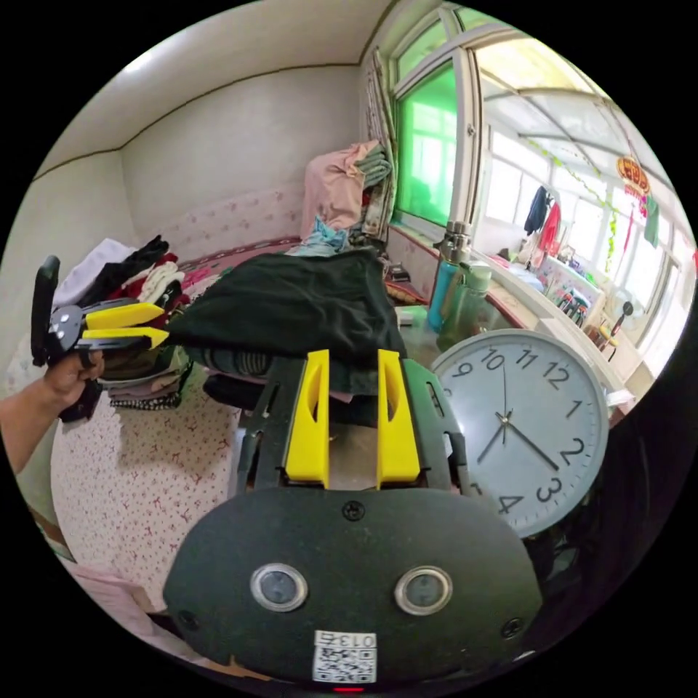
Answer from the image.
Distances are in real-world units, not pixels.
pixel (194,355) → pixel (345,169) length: 68.0 inches
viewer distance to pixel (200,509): 13.4 inches
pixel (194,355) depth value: 8.5 inches
